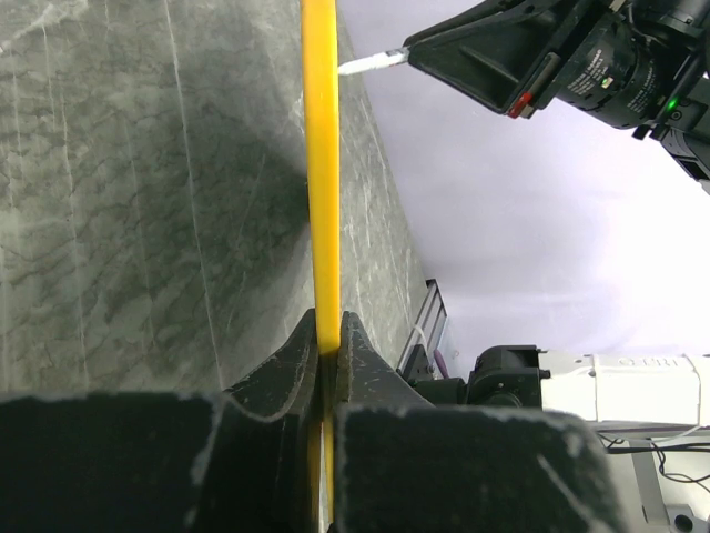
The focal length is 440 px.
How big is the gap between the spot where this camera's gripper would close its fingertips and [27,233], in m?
0.129

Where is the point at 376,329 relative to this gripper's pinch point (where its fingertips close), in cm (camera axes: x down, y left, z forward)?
(4.7, -3.1, 32.4)

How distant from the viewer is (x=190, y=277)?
244mm

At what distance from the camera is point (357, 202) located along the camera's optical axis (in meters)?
0.504

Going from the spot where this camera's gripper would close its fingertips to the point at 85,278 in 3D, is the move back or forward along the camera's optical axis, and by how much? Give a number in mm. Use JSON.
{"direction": "forward", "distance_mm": 39}

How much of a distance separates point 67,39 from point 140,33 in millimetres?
52

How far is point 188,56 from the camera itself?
28.2 centimetres

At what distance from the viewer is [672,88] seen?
309mm

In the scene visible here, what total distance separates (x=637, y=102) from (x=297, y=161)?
27.2 centimetres

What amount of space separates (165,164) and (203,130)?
48 millimetres

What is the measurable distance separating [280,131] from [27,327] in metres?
0.258

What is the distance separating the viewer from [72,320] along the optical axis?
179 mm

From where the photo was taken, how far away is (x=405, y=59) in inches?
11.61

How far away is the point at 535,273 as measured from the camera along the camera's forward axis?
69.8 cm

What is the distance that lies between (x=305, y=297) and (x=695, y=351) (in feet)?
2.231

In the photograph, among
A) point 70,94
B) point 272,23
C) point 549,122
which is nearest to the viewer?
point 70,94

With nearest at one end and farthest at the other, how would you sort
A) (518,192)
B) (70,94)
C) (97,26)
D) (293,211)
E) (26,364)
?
1. (26,364)
2. (70,94)
3. (97,26)
4. (293,211)
5. (518,192)

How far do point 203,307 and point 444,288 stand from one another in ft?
1.823

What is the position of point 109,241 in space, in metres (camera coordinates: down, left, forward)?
(-0.013, 0.114, 0.202)

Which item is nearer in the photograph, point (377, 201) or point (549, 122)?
point (377, 201)

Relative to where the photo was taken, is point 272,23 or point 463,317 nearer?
point 272,23

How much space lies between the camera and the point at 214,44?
311 mm

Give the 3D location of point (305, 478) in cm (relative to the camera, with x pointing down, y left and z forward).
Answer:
(3.4, 0.8, 6.9)

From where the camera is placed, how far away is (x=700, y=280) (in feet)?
2.085

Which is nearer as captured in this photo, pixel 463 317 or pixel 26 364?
pixel 26 364

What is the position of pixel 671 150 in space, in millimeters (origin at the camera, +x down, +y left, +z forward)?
(-95, -254, 342)

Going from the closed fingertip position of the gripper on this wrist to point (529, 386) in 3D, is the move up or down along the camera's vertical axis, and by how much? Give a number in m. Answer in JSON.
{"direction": "down", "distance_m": 0.094}
